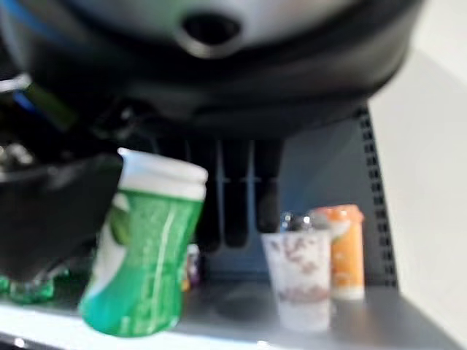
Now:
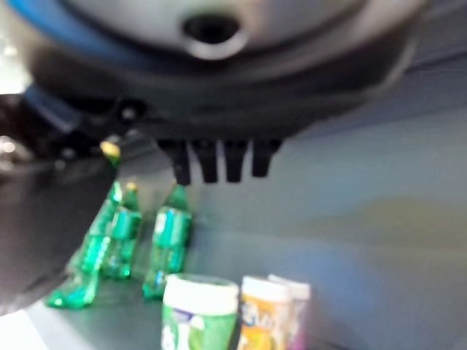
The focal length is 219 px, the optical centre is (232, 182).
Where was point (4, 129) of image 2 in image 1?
on the gripper
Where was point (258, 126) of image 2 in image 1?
on the gripper
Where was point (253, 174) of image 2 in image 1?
moved
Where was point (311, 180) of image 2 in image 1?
hidden
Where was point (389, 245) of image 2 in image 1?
hidden
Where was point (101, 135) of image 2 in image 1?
on the gripper
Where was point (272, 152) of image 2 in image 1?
on the gripper
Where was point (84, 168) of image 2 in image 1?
on the gripper
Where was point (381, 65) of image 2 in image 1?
on the gripper
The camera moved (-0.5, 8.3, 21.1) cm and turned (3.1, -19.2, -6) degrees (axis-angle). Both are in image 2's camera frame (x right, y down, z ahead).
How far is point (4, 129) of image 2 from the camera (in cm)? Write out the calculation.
Same point in image 1: it moves with the camera, so can't triangulate
Estimated depth ≈ 4.7 cm
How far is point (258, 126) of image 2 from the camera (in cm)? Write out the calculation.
Same point in image 1: it moves with the camera, so can't triangulate
Estimated depth ≈ 7.5 cm
